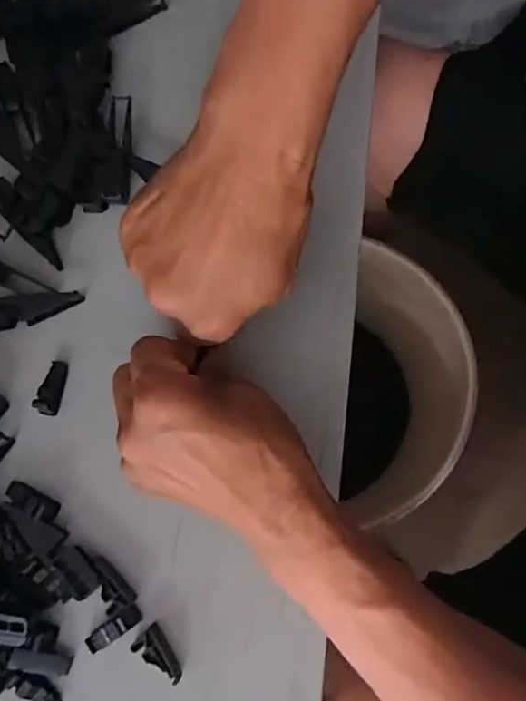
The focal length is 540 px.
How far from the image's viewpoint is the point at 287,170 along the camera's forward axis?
0.22 metres

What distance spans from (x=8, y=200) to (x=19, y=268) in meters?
0.04

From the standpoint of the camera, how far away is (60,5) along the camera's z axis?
34.2cm

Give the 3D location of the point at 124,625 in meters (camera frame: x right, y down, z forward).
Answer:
(-0.071, 0.140, 0.272)

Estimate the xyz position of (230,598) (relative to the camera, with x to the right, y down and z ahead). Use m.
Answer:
(-0.017, 0.132, 0.285)

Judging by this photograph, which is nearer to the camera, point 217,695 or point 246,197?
point 246,197

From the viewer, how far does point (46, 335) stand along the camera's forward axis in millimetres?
314

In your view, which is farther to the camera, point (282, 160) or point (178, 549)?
point (178, 549)

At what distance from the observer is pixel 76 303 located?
31.5cm

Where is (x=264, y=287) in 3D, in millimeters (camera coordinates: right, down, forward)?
(1, -28, 239)

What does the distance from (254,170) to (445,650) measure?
0.678 ft

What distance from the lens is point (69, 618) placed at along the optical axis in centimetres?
28.4

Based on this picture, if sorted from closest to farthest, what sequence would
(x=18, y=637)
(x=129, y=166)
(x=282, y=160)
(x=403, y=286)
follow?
1. (x=282, y=160)
2. (x=18, y=637)
3. (x=129, y=166)
4. (x=403, y=286)

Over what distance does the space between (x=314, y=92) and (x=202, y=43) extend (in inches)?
7.51

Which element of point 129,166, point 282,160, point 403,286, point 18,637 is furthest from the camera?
point 403,286

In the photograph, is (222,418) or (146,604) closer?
(222,418)

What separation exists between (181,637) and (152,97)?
1.043 ft

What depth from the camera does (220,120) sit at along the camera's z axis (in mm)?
219

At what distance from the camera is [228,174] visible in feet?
0.72

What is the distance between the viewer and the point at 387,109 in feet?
1.34

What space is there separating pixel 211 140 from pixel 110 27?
193 mm

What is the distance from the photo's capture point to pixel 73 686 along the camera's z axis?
273 mm

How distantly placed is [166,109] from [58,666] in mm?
326
